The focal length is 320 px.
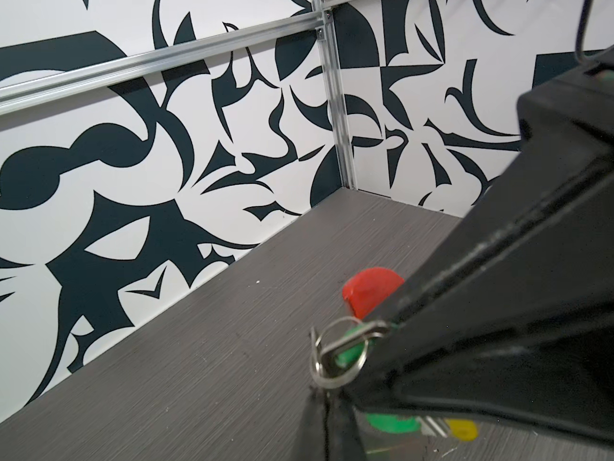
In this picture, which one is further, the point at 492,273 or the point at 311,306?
the point at 311,306

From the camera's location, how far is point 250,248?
826mm

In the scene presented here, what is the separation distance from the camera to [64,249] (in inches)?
22.61

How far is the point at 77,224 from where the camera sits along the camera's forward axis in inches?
22.79

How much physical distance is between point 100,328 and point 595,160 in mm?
756

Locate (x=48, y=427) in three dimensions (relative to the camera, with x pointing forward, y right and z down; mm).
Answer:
(515, -395, 282)

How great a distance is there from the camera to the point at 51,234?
55.9 centimetres

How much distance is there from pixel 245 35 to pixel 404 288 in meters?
0.71

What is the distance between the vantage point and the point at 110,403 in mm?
520

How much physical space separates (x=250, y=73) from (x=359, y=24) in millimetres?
277

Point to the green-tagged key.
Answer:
(393,422)

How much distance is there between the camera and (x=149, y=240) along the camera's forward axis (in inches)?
26.06

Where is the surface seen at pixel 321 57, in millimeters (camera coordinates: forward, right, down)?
(832, 41, -425)

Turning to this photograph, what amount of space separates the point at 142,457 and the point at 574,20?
0.86 meters

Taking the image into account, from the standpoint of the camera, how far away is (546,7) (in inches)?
18.94

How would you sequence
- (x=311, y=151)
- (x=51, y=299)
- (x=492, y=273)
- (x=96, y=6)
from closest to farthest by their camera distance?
(x=492, y=273), (x=96, y=6), (x=51, y=299), (x=311, y=151)

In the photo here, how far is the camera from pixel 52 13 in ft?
1.61

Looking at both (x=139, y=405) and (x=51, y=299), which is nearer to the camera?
(x=139, y=405)
